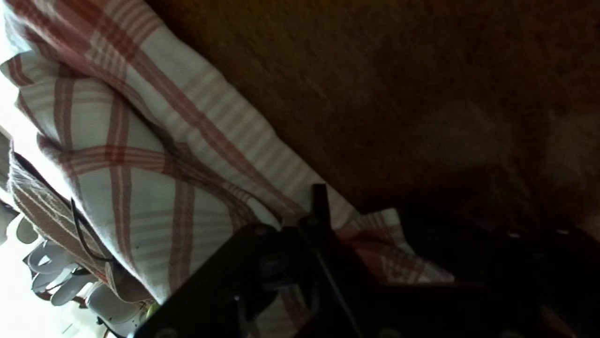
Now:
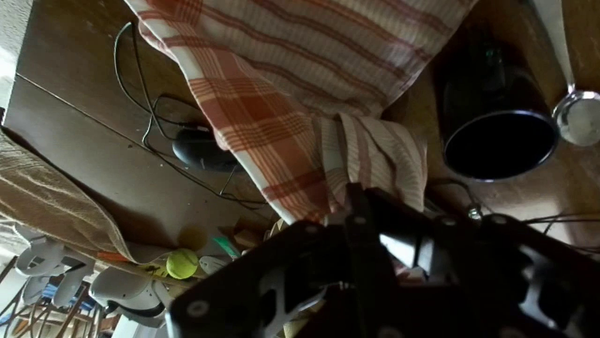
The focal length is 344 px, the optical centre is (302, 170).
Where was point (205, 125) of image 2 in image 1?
hidden
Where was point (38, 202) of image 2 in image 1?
[49, 216]
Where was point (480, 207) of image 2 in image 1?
out of view
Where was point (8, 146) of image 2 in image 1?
[20, 168]
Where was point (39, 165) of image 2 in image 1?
[45, 191]
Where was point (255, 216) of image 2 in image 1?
hidden
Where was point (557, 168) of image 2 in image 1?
out of view
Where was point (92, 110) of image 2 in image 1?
hidden
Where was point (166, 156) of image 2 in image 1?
hidden
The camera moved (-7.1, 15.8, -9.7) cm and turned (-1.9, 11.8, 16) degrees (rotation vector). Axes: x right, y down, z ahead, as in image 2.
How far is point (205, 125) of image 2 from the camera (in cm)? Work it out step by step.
Same point in image 1: hidden, so can't triangulate
Depth ≈ 44.0 cm
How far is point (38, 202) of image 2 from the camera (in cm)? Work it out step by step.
Same point in image 1: (49, 216)
Lens distortion: small
With the camera's turn undone = (49, 216) rotated by (1.9, -11.8, -16) degrees = (-50, 304)
Disparity in y = 304 - 202 = 102 px
Pixels from centre = 304 - 170 = 134 px
Depth = (focal length * move down - pixels from centre * move ahead) / disparity = (344 * 15.8 - 134 * (-9.7)) / 102 = (5435.2 - (-1299.8)) / 102 = 6735 / 102 = 66.0 cm
